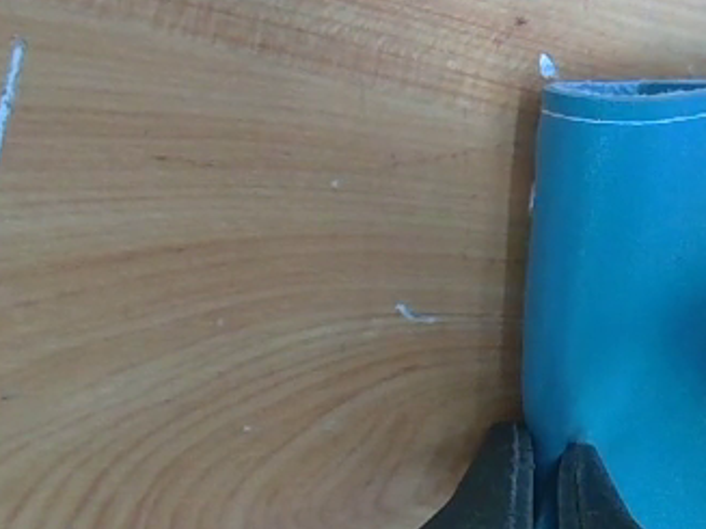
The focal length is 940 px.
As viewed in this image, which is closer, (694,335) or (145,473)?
(145,473)

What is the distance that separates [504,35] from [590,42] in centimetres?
1.6

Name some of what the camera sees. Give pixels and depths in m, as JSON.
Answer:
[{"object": "closed card holder", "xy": [685, 247], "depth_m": 0.138}]

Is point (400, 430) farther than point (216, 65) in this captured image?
Yes

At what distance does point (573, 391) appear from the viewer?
13.5cm

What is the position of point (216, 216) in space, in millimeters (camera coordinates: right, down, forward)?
(-15, -5, 117)

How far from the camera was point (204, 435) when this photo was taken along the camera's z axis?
0.124 meters

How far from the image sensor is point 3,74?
104 mm

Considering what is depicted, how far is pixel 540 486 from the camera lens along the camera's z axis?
5.41 inches

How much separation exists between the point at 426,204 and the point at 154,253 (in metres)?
0.036

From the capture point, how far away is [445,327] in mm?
136

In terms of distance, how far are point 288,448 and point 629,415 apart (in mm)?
54

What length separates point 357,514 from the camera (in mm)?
138

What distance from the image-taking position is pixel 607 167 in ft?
0.409

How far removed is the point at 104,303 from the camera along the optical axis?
11.4 cm

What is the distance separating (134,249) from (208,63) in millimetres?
22

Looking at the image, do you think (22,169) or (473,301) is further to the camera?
(473,301)

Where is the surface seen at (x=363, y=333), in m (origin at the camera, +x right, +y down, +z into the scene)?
(0.002, 0.010, 0.130)
